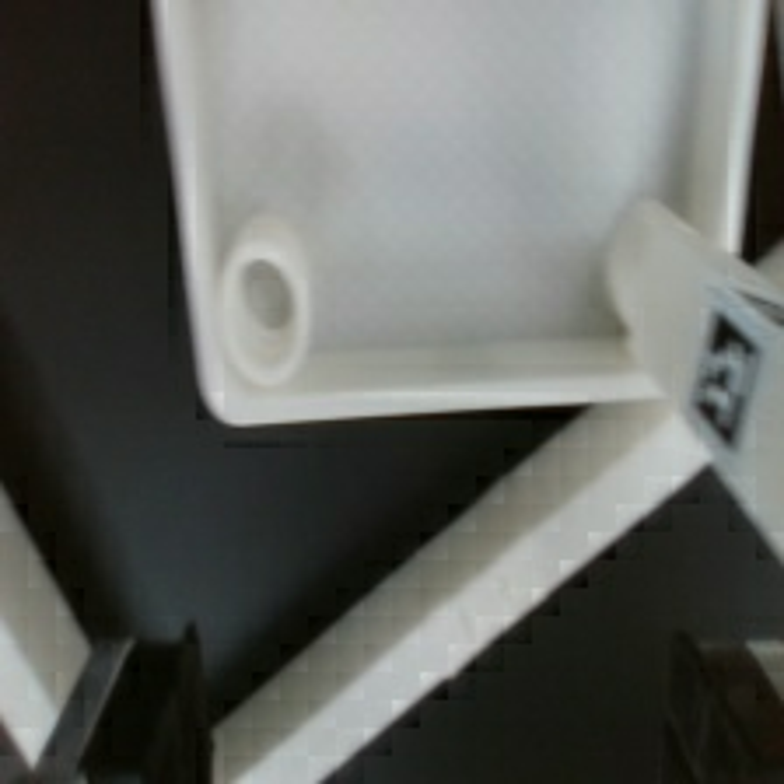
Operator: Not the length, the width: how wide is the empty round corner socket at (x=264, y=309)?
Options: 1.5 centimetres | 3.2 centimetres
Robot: 3.2 centimetres
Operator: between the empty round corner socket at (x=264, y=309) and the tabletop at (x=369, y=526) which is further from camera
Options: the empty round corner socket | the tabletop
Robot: the tabletop
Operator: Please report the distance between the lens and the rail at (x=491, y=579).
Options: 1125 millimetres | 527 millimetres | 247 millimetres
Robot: 247 millimetres
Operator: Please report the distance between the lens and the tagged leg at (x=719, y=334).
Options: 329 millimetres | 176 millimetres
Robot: 176 millimetres
